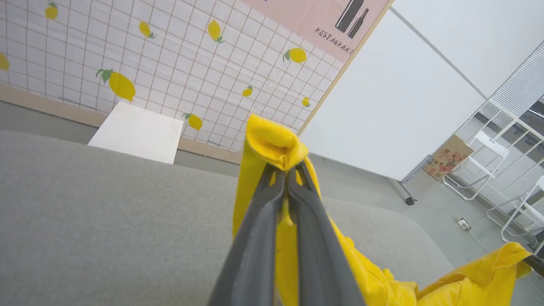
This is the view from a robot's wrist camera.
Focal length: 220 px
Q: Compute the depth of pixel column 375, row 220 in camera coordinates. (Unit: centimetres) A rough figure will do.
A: Roughly 60 centimetres.
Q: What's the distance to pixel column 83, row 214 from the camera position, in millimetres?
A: Pixel column 83, row 214 sits about 264 millimetres away.
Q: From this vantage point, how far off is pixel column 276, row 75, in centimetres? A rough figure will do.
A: Close to 80 centimetres.
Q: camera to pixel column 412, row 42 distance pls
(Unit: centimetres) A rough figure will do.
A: Around 100 centimetres.
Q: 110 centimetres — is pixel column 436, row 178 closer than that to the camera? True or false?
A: false
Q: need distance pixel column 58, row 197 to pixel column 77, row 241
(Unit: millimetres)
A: Roughly 67 millimetres.
